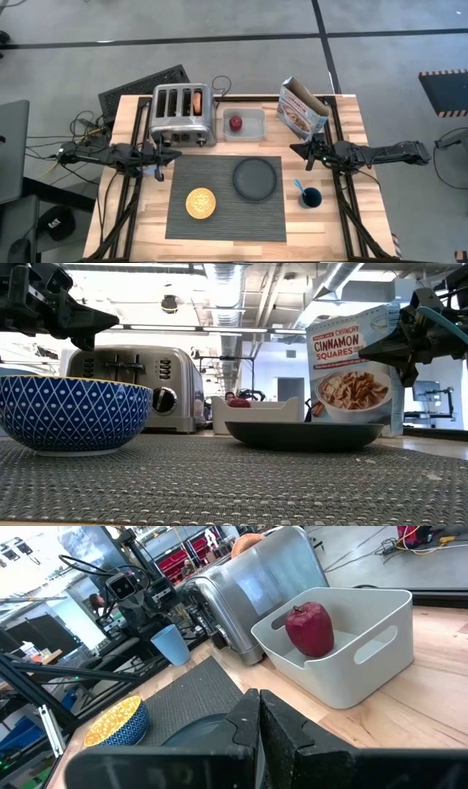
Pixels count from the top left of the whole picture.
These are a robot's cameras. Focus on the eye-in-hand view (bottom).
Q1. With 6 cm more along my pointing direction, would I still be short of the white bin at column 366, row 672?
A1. Yep

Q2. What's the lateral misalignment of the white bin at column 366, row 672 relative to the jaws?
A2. 0.125 m right

